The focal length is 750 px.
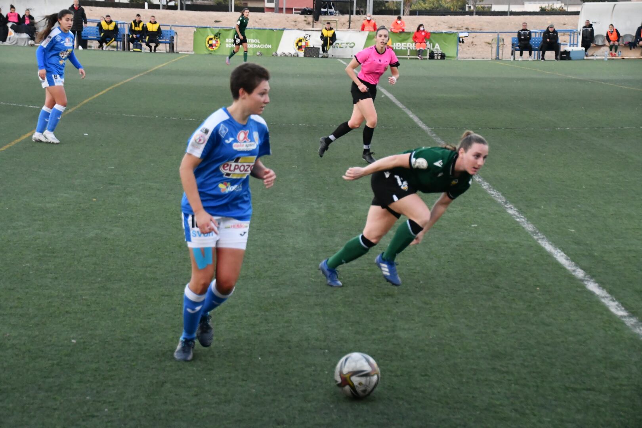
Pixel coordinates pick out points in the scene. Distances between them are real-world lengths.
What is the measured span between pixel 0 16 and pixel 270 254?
39535mm

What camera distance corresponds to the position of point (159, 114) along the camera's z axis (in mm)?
15695

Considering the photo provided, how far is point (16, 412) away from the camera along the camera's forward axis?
4.02 m

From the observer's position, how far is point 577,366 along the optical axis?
188 inches

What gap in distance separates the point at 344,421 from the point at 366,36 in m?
38.5

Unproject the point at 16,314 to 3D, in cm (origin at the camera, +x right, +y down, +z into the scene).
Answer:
(-217, 71, 535)

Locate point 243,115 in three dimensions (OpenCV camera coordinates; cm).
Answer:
(-45, -57, 434)

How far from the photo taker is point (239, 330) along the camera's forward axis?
5.26 m

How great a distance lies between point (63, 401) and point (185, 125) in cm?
1060

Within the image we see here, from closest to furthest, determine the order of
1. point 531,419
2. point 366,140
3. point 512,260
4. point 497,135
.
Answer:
point 531,419 < point 512,260 < point 366,140 < point 497,135

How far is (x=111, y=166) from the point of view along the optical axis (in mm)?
10570

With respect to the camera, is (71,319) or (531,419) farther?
(71,319)

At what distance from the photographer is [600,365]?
15.8 ft

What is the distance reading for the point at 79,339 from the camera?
4.99 metres

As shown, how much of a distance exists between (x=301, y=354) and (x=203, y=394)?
32.5 inches

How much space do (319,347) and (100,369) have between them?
140cm

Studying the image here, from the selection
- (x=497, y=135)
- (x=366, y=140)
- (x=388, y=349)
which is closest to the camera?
(x=388, y=349)

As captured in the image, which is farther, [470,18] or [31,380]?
[470,18]

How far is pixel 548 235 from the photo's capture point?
7.75 metres

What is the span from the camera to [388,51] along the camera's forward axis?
11.5m

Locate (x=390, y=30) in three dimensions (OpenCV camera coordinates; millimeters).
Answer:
(3978, -10567, 43281)

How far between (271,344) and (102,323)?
4.01 feet

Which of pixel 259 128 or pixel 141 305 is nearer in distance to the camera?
pixel 259 128
